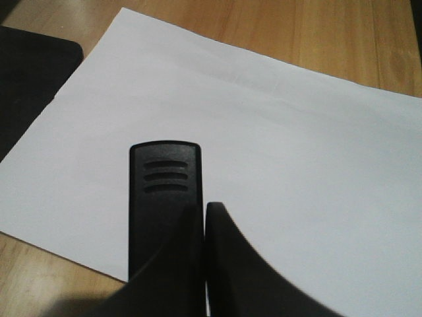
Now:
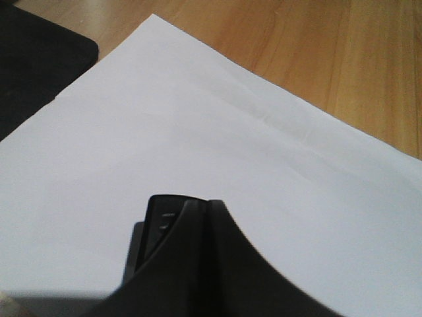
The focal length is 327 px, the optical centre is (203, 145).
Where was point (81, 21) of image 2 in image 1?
[62, 27]
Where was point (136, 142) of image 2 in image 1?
[128, 121]
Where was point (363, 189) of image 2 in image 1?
[329, 124]
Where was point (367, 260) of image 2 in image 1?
[336, 181]
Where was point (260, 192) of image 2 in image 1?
[239, 143]
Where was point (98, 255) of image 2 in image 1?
[113, 215]
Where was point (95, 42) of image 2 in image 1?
[77, 43]
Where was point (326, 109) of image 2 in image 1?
[290, 61]
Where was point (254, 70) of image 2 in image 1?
[221, 39]
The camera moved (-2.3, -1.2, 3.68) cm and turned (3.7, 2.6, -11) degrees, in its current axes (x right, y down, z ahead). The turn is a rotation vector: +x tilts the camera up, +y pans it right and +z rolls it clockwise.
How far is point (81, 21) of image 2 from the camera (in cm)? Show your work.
Match in image 1: (62, 27)
Lens distortion: small
With the camera's turn undone = (62, 27) rotated by (-3.7, -2.6, 11) degrees = (71, 22)
Parallax in x = 71 − 81 = -10 px
Pixels from centre = 71 − 203 = -132 px
Depth = (focal length × move right − pixels from centre × move ahead) ÷ parallax = (327 × (-2.3) − (-132) × 3.68) ÷ (-10) = (-752.1 − (-485.76)) ÷ (-10) = -266.34 ÷ (-10) = 26.6 cm
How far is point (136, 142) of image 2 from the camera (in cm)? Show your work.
Match in image 1: (128, 121)
Lens distortion: small
With the camera's turn undone = (128, 121) rotated by (-3.7, -2.6, 11) degrees = (117, 127)
Parallax in x = 117 − 136 = -19 px
Pixels from centre = 117 − 203 = -86 px
Depth = (focal length × move right − pixels from centre × move ahead) ÷ parallax = (327 × (-2.3) − (-86) × 3.68) ÷ (-19) = (-752.1 − (-316.48)) ÷ (-19) = -435.62 ÷ (-19) = 22.9 cm
